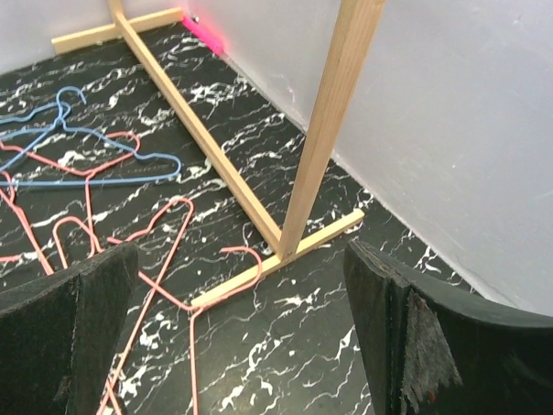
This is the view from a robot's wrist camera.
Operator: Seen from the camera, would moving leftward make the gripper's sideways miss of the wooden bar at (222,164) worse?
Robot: No.
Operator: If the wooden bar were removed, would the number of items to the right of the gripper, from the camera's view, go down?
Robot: No.
